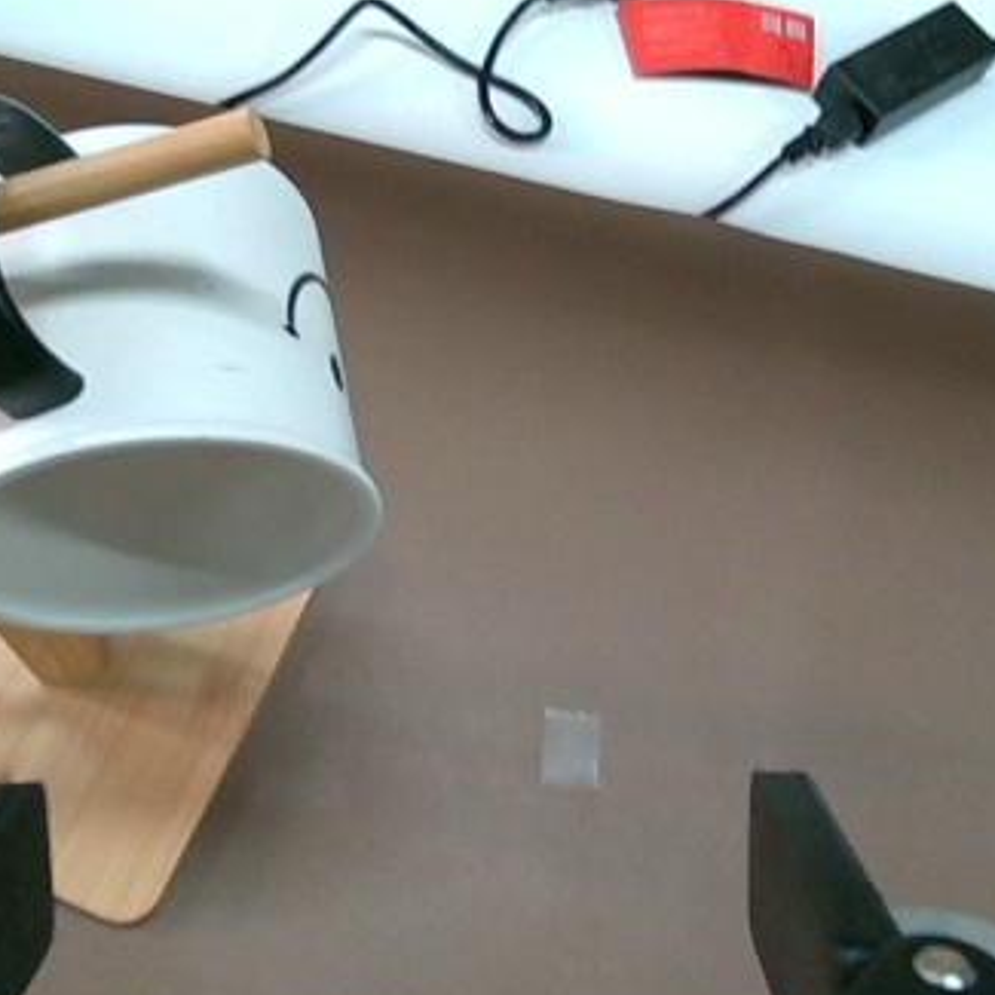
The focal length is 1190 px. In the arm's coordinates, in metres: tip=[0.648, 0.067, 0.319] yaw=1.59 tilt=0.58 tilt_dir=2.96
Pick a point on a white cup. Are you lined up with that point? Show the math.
White cup: pixel (197, 494)
Where the gripper would land: (351, 912)
Gap right in the picture: about -0.046 m
Gap up in the picture: about 0.087 m
Picture right, in the arm's axes = (cos(yaw), sin(yaw)) = (cos(1.59), sin(1.59)) = (-0.019, 1.000)
Picture up, in the arm's axes = (-sin(yaw), cos(yaw)) = (-1.000, -0.019)
Move = gap right * picture right + gap up * picture up = -0.046 * (-0.019, 1.000) + 0.087 * (-1.000, -0.019) = (-0.086, -0.048) m
Goal = tip + move = (0.648, 0.067) + (-0.086, -0.048) = (0.562, 0.019) m
Distance to move = sqrt((-0.086)^2 + (-0.048)^2) = 0.098 m
Lined up (within 0.02 m)? 0.098 >= 0.02, so no
